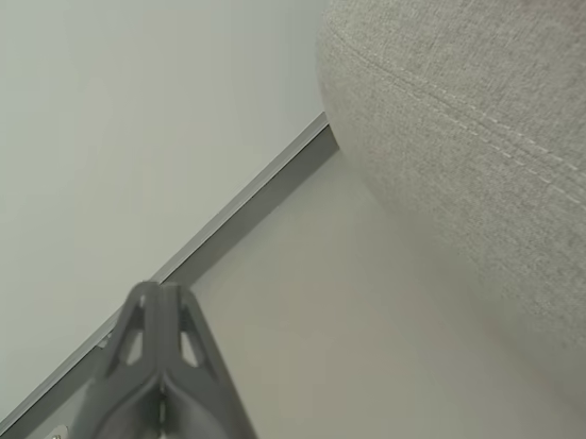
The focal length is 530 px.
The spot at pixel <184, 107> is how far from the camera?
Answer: 62.6 cm
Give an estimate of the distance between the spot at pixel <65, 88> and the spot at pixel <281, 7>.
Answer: 25.7 cm
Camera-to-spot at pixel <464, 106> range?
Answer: 25.1 cm
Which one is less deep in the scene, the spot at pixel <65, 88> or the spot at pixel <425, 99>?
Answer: the spot at pixel <425, 99>
